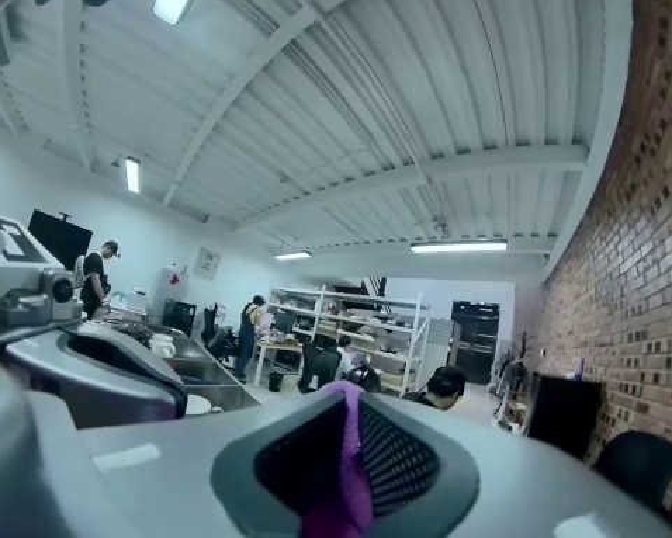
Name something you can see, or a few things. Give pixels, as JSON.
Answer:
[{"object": "cloth", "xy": [329, 523]}]

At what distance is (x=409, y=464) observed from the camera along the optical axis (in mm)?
59

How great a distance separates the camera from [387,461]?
0.072 metres

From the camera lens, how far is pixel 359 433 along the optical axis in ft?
0.310

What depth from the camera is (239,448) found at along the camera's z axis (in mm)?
50

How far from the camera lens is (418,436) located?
0.060m

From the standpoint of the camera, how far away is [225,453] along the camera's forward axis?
47mm
